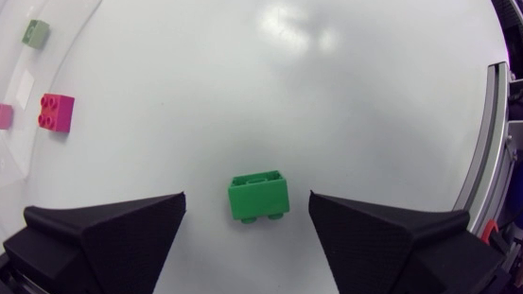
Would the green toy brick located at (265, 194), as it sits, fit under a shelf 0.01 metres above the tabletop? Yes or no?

no

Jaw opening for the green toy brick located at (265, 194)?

approximately 0.033 metres

